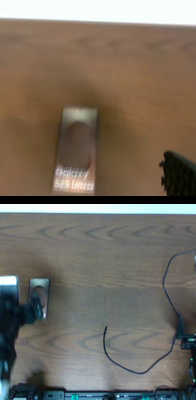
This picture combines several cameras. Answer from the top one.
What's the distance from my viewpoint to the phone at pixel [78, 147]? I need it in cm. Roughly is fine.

35

